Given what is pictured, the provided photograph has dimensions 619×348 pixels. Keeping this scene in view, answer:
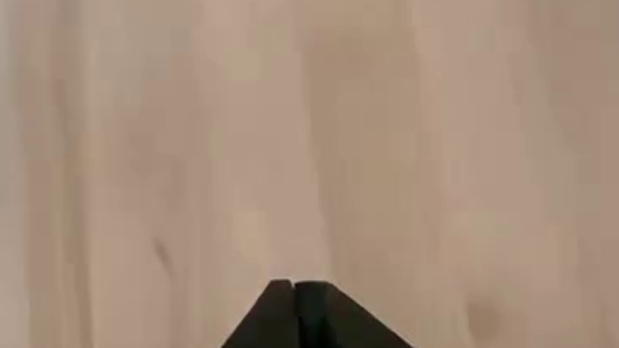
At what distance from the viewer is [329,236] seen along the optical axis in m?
0.206

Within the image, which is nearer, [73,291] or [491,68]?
[73,291]

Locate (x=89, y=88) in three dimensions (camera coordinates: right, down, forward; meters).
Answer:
(-0.094, -0.037, 0.224)

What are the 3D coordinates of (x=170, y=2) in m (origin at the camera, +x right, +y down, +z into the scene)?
(-0.061, -0.075, 0.236)

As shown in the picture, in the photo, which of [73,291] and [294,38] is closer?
[73,291]

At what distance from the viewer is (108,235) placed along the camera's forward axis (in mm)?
206

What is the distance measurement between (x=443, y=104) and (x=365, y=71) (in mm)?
34

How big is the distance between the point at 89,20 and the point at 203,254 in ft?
0.388

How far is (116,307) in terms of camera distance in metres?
0.197

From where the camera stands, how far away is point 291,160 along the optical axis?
0.704ft

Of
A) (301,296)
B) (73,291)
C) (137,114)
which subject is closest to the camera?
(301,296)

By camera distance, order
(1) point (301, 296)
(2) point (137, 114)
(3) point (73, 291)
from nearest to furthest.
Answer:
(1) point (301, 296)
(3) point (73, 291)
(2) point (137, 114)

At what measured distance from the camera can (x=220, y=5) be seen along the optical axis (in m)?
0.235

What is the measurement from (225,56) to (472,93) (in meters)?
0.102

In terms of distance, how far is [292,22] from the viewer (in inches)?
9.16

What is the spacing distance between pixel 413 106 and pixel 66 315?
6.29 inches

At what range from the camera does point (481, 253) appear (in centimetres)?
20.4

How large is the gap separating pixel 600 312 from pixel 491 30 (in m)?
0.117

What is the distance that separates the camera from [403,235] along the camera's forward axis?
0.676ft

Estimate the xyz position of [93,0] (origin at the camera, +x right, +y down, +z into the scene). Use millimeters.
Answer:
(-97, -77, 237)

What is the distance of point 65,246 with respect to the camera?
204mm
